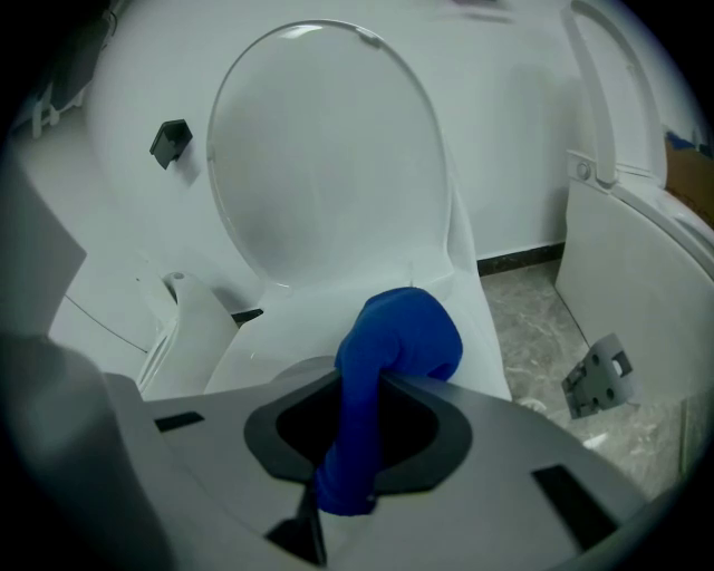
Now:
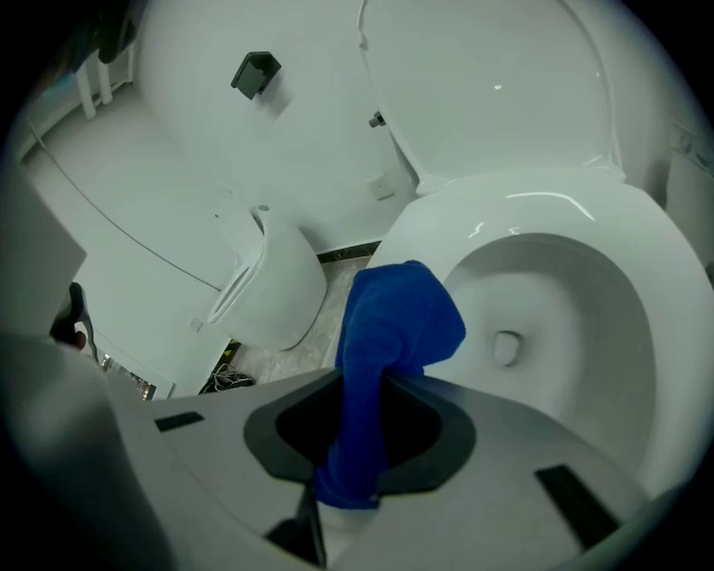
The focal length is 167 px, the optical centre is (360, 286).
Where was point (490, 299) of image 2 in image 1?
hidden
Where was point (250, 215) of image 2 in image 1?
[164, 285]
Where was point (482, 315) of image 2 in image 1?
hidden
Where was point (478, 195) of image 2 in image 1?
[287, 320]
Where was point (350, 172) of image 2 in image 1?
hidden
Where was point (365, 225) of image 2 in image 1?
hidden
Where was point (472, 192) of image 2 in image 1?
[284, 316]
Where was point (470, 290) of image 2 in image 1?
hidden
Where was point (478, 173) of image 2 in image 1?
[309, 281]
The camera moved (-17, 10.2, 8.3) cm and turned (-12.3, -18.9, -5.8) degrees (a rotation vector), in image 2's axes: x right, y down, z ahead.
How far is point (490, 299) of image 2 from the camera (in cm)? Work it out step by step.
Same point in image 1: hidden, so can't triangulate
Depth by eye ~ 26.7 cm
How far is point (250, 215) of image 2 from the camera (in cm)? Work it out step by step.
Same point in image 1: (164, 285)
Lens distortion: too large to triangulate
Depth by eye ~ 63.5 cm
